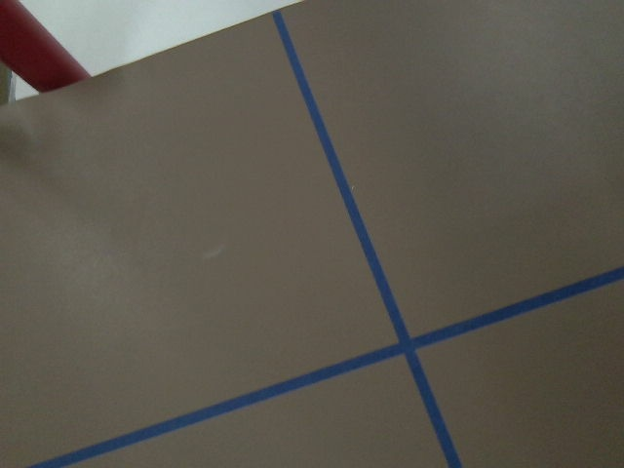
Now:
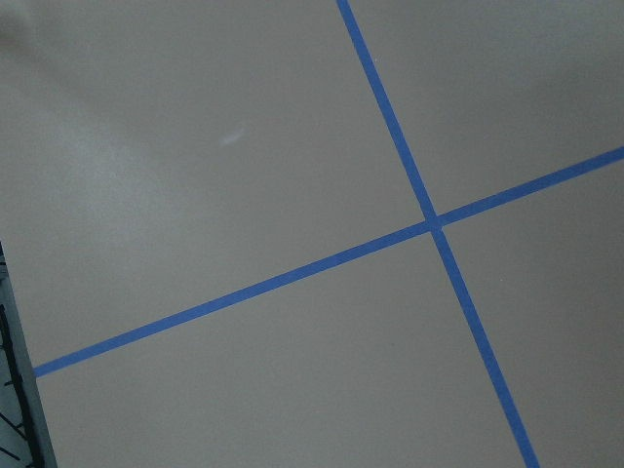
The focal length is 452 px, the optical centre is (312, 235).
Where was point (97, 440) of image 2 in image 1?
out of view
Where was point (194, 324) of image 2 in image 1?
[161, 443]
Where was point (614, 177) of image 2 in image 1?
[581, 306]
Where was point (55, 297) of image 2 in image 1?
[21, 408]
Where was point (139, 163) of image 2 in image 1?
[121, 272]
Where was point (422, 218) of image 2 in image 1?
[396, 341]
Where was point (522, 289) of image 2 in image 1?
[496, 418]
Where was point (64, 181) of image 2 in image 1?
[45, 287]
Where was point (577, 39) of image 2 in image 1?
[540, 173]
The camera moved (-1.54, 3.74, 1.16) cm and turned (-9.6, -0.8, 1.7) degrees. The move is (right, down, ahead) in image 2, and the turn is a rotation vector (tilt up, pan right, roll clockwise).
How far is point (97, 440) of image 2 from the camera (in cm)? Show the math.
Same point in image 1: out of view, so can't triangulate
Estimated depth ~ 41.7 cm
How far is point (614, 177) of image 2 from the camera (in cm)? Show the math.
Same point in image 1: (581, 306)
Lens distortion: small
Without the rotation = (581, 306) rotated by (9.6, 0.8, -1.7) degrees = (588, 222)
Parallax in y = 222 - 177 = 45 px
Pixels from centre = 222 - 235 = -13 px
Depth = (focal length * move down - pixels from centre * move ahead) / parallax = (452 * 3.74 - (-13) * 1.16) / 45 = (1690.48 - (-15.08)) / 45 = 1705.56 / 45 = 37.9 cm
